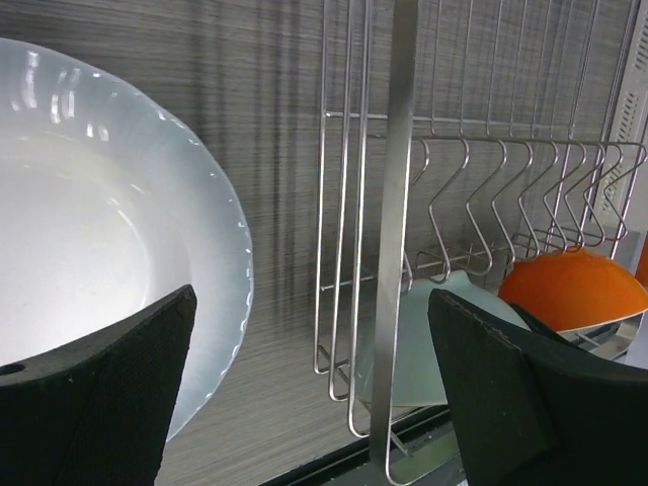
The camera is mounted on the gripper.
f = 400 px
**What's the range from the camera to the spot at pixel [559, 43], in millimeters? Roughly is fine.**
370 mm.

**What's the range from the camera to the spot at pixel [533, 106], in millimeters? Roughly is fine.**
375 mm.

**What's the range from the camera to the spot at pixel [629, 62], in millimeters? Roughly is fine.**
434 mm.

